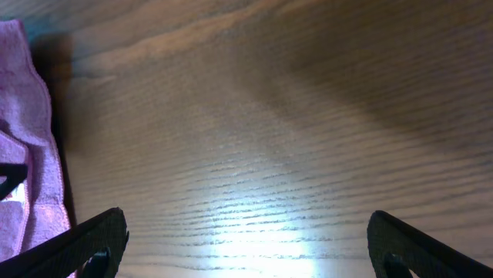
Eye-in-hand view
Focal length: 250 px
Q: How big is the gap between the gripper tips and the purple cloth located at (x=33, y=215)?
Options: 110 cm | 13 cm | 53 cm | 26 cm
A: 26 cm
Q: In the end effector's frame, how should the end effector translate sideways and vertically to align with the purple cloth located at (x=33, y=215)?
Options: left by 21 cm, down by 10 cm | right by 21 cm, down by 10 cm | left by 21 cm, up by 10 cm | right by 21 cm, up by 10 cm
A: left by 21 cm, down by 10 cm
